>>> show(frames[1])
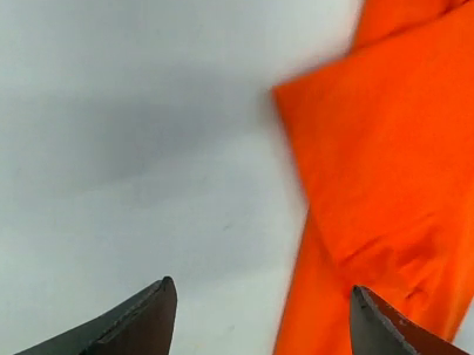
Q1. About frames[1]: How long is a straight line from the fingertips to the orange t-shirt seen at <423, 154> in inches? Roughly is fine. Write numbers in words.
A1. six inches

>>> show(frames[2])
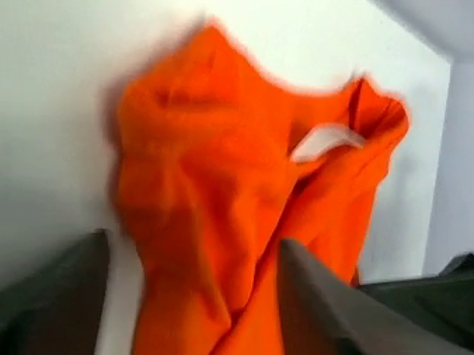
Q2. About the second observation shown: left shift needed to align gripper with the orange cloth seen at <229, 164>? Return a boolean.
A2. false

